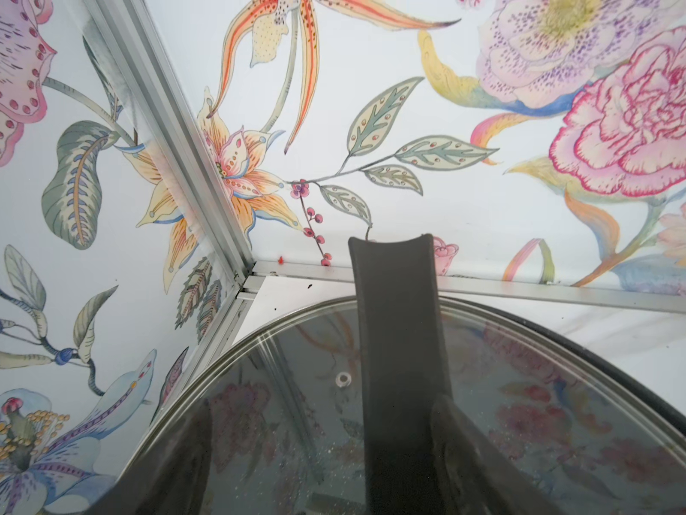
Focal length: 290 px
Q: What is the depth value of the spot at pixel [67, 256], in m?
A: 0.226 m
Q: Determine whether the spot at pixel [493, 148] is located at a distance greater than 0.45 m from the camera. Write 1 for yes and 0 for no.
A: 0
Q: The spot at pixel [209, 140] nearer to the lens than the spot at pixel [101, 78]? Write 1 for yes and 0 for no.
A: 0
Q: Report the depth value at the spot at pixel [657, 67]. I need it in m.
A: 0.218 m
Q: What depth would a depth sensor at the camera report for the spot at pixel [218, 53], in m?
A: 0.258 m
